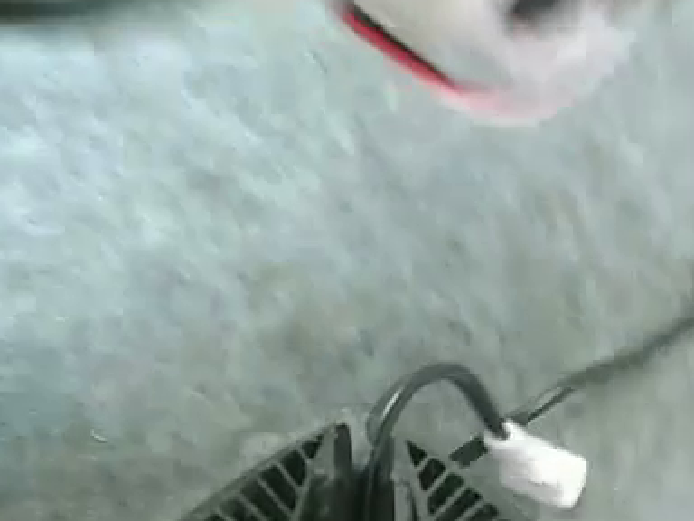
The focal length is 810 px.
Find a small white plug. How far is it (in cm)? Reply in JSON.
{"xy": [537, 464], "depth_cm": 24.5}
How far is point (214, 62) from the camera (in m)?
0.26
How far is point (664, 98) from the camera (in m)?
0.31
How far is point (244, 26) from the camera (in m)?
0.27
